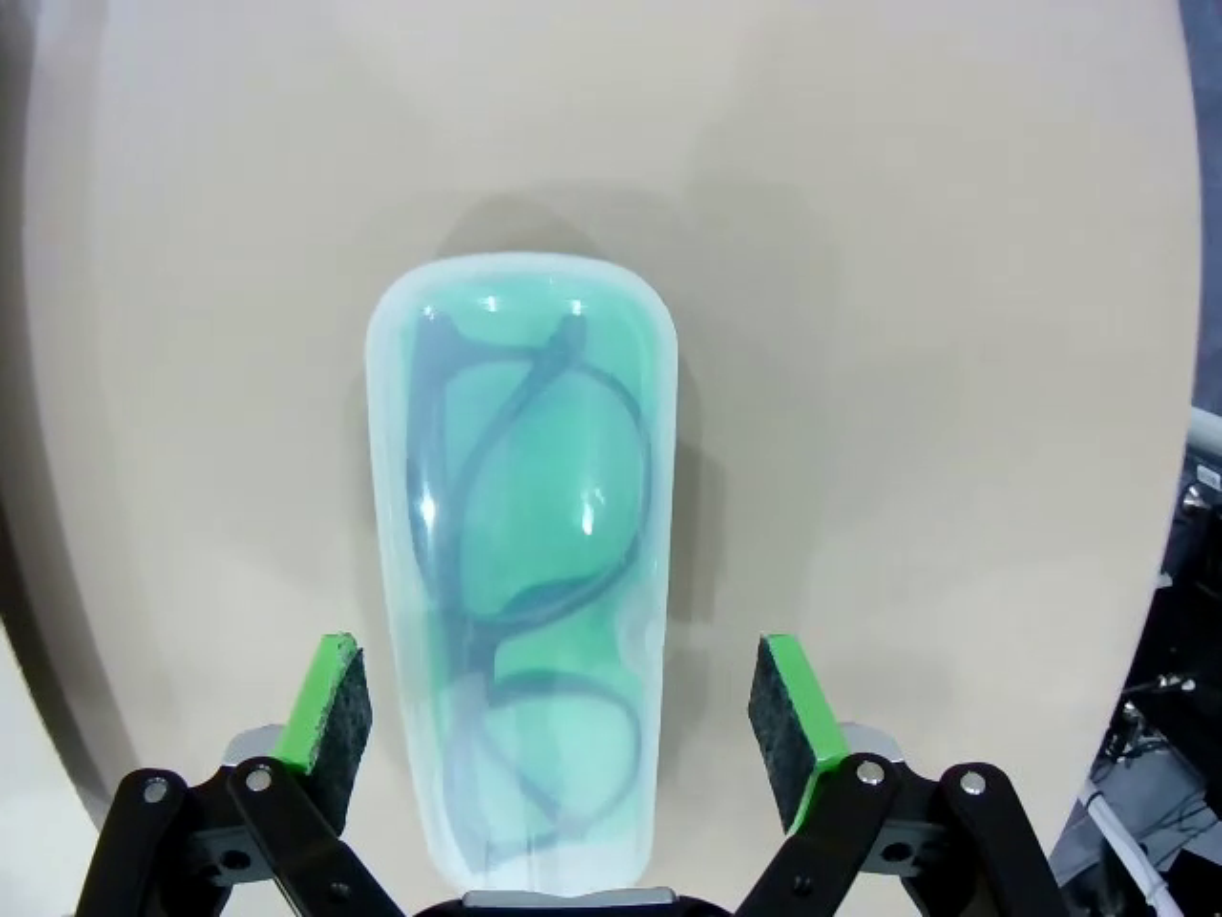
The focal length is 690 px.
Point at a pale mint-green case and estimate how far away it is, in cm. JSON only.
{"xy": [524, 373], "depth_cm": 12.8}
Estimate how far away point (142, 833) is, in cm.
7.2
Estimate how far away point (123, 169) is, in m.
0.14
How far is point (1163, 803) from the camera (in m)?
1.30
